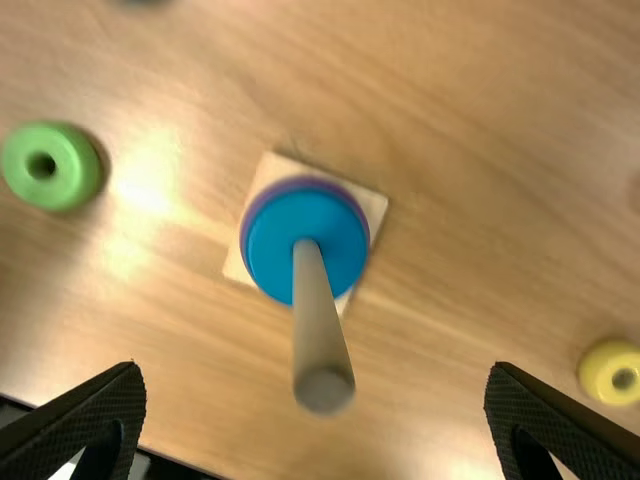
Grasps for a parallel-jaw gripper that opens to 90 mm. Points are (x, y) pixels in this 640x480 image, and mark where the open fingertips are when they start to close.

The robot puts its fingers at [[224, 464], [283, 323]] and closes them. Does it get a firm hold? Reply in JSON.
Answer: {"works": false, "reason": "finger_hits_object"}

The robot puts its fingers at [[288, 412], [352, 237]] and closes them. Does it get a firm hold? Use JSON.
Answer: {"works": true}

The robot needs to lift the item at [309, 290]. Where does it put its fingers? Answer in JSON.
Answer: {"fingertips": [[254, 341], [380, 322]]}

